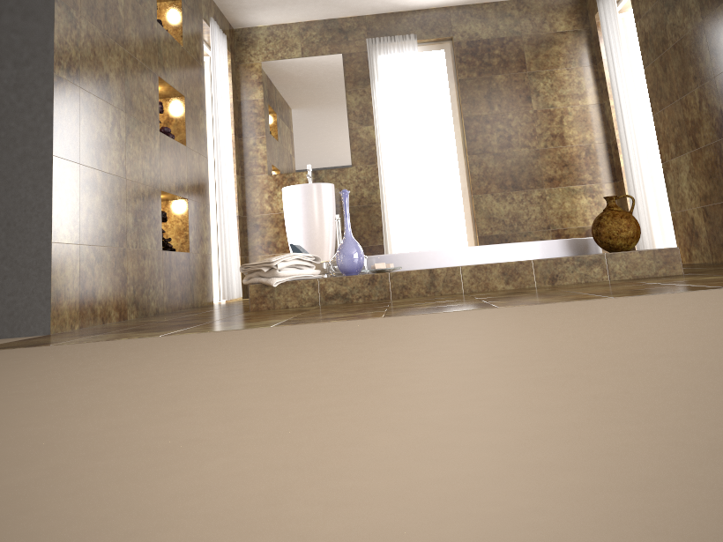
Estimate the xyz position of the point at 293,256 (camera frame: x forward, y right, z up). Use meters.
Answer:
(3.71, -0.32, 0.07)

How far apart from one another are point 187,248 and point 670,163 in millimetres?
3392

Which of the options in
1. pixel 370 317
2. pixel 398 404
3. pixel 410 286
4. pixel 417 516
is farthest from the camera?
pixel 410 286

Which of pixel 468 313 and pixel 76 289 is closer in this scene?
pixel 468 313

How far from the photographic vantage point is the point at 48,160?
10.3 ft

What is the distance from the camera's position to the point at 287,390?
1.00 meters

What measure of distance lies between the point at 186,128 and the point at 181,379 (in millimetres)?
4221

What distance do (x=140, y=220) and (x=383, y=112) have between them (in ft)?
10.5

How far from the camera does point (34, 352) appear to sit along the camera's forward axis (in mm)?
2136

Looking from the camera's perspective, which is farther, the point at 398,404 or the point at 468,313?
the point at 468,313

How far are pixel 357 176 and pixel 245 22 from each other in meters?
1.78

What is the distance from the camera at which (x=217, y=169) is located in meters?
5.89

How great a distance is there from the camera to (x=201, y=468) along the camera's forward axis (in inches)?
24.7

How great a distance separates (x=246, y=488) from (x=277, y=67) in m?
6.72

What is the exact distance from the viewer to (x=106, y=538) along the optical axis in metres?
0.48

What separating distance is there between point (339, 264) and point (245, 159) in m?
3.49

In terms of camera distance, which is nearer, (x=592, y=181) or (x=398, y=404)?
(x=398, y=404)

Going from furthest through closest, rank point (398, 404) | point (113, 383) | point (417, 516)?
point (113, 383), point (398, 404), point (417, 516)

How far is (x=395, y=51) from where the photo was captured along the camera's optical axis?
22.5 feet

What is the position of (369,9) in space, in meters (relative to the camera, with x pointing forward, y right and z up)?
(6.73, 0.08, 2.38)

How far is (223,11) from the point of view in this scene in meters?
6.44

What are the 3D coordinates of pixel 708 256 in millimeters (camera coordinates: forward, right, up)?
(5026, 2211, 99)

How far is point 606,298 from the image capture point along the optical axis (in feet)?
7.57
